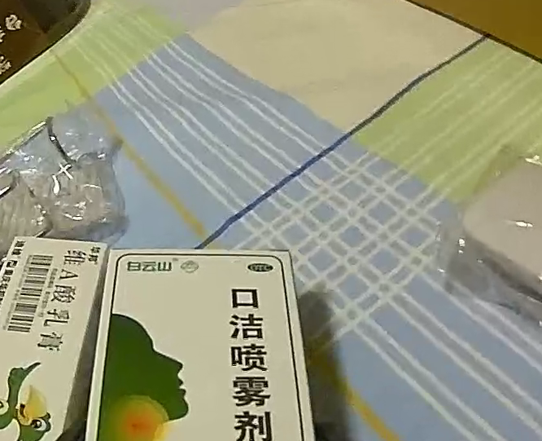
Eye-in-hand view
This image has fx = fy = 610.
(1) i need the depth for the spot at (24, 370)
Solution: 175 mm
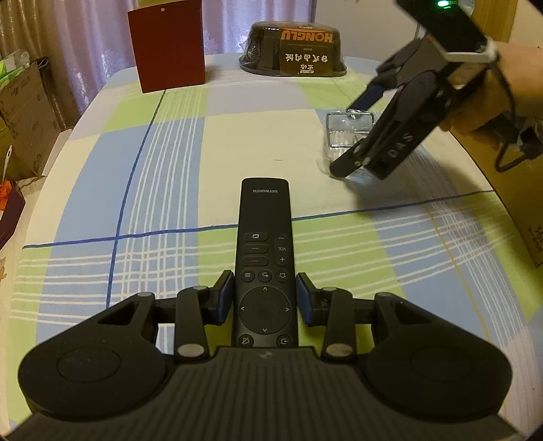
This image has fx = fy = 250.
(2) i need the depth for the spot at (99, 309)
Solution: 144 mm
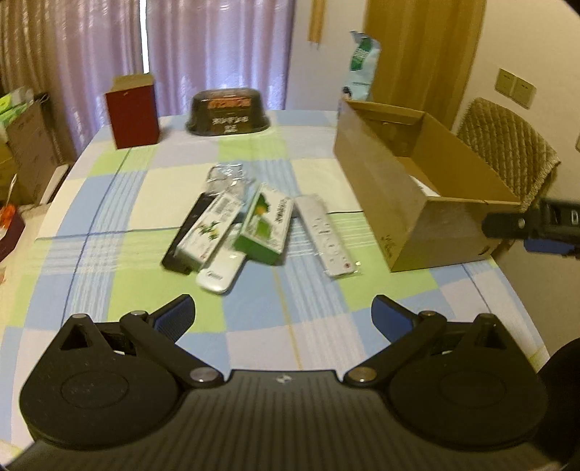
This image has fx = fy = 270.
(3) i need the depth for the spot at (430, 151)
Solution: 519 mm
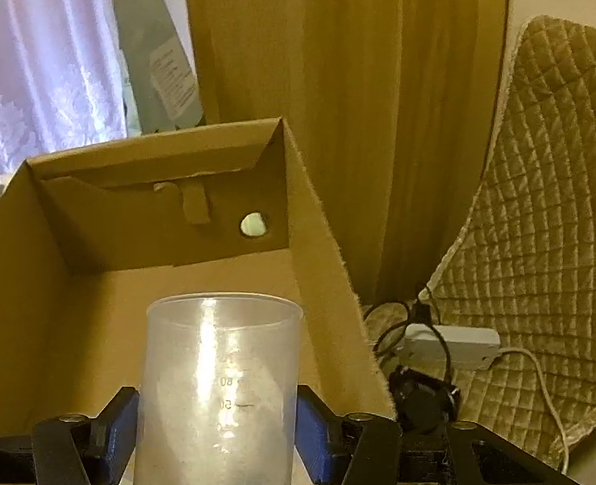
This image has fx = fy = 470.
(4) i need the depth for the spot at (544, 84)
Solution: 551 mm
